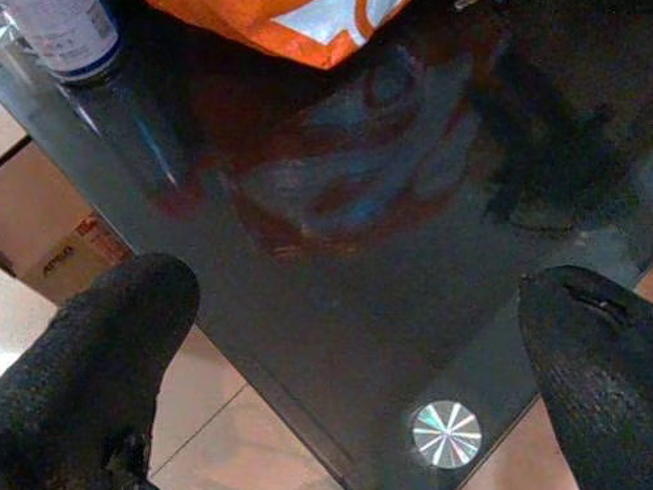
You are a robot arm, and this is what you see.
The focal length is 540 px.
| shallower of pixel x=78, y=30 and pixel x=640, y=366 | pixel x=640, y=366 |
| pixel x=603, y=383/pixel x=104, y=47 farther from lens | pixel x=104, y=47 |
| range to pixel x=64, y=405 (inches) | 2.3 |
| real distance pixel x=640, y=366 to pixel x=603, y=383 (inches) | 0.2 |
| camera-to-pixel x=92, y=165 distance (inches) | 13.7 |
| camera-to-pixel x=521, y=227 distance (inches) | 10.9 |
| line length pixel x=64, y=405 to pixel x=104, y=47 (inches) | 14.7 |
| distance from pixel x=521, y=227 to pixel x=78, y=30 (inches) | 12.3 |
